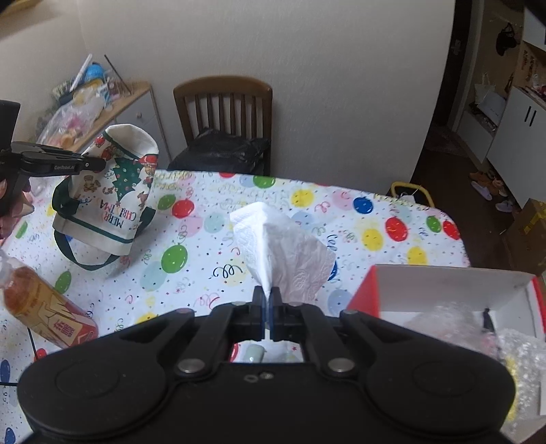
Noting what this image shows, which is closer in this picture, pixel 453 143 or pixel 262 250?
pixel 262 250

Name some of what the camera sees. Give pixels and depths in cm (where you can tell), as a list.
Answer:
- red box (454, 290): 25.1 cm
- white tissue (283, 246)

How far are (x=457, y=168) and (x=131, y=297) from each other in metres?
2.533

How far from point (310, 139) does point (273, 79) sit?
0.335m

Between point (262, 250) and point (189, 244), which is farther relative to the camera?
point (189, 244)

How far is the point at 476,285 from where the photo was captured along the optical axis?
239 millimetres

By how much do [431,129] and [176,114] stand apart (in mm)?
2563

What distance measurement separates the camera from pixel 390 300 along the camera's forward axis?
279 mm

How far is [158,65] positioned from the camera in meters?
0.871

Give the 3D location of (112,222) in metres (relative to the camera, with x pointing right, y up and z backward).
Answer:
(-0.215, 0.015, -0.308)

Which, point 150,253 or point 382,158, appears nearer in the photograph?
point 150,253

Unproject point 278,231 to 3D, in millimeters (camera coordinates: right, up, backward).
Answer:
(7, 1, -155)

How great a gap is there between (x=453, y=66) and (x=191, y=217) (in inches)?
118.24

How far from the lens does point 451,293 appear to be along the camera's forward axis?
0.839 ft

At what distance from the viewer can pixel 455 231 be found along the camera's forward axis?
0.392m

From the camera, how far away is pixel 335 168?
121.9cm

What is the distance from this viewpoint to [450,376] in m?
0.043

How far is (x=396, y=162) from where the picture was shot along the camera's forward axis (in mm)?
1125
